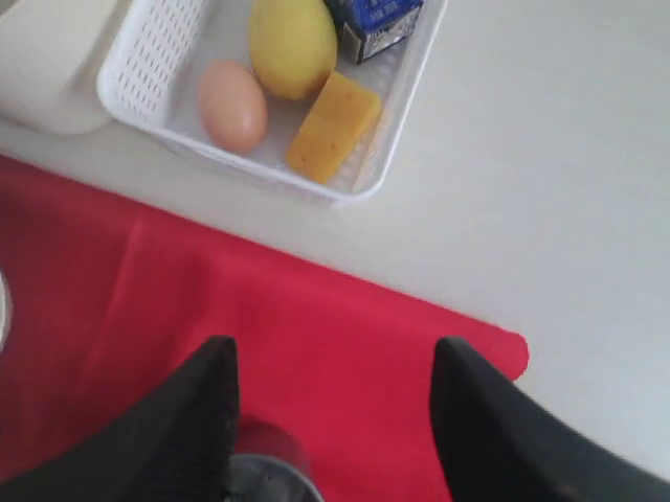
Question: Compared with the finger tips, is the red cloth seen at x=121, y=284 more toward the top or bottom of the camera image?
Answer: Top.

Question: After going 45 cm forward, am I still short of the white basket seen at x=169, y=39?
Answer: No.

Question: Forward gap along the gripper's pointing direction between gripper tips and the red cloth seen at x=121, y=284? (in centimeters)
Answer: 18.5 cm.

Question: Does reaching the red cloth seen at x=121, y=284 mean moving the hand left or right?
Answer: Left.

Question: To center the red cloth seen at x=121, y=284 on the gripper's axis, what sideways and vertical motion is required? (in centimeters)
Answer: Left 12.7 cm, down 6.7 cm.

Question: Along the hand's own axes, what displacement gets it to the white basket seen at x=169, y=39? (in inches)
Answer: Left 3.7 in, up 2.9 in, forward 8.7 in.

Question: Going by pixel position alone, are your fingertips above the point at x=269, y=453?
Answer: Yes.

